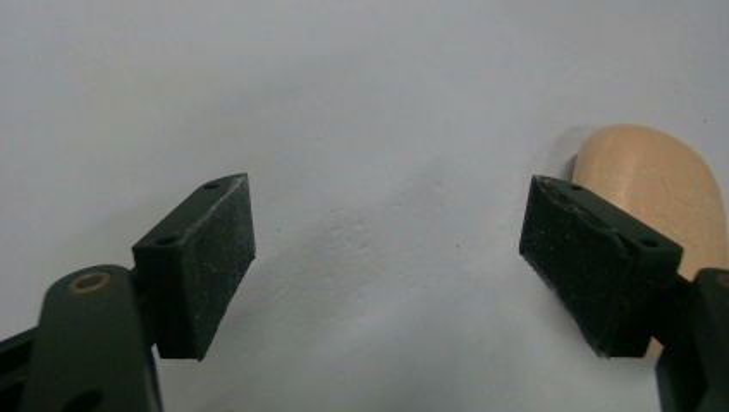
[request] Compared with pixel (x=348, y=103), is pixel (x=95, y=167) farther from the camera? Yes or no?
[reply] no
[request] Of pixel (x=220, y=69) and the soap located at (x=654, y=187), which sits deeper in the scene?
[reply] pixel (x=220, y=69)
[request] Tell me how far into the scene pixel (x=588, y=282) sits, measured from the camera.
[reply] 7.9 centimetres
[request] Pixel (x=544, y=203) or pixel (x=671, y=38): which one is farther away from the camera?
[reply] pixel (x=671, y=38)
